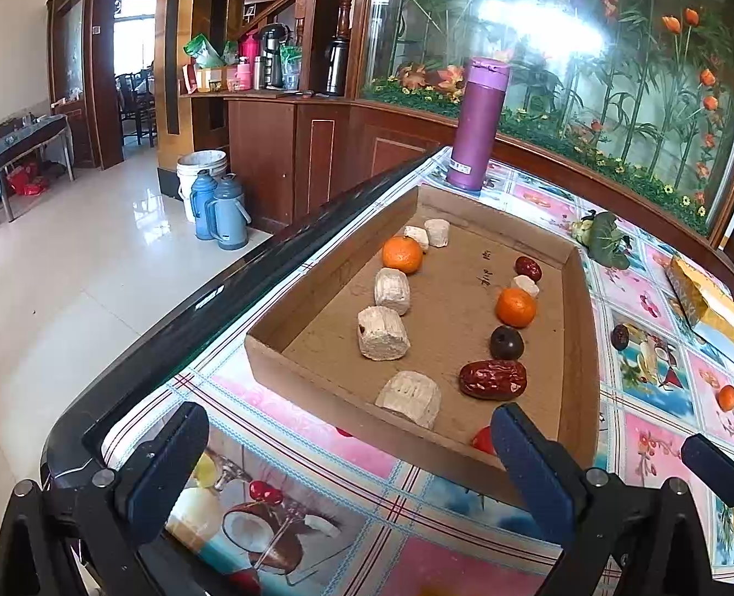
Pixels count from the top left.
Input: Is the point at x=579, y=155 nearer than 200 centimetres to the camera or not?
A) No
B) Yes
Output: B
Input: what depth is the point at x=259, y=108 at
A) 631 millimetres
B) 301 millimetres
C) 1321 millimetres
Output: C
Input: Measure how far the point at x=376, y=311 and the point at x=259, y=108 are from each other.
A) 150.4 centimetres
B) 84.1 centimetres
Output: A
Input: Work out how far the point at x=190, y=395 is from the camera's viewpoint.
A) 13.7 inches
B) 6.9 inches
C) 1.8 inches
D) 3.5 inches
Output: B
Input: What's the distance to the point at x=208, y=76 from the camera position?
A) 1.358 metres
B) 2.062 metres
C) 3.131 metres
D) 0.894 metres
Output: A
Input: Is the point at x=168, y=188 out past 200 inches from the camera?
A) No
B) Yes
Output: A
